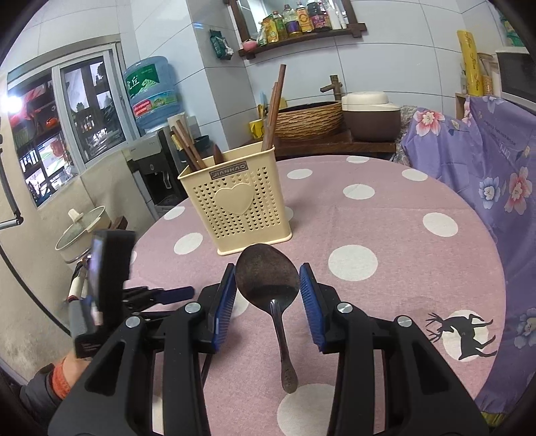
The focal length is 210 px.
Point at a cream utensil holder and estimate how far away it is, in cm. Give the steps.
Pixel: (237, 197)
Edge pixels: (195, 209), (280, 189)
Apparent span = √((280 - 195)² + (209 - 189)²) = 87 px
Actual span ≈ 13.1 cm
Distance = focal length × actual span / apparent span = 210 × 13.1 / 87 = 31.6 cm
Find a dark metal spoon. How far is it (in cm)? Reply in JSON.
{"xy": [267, 277], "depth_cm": 11.4}
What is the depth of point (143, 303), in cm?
18.6
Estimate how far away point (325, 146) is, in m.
0.760
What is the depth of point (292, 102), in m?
1.124
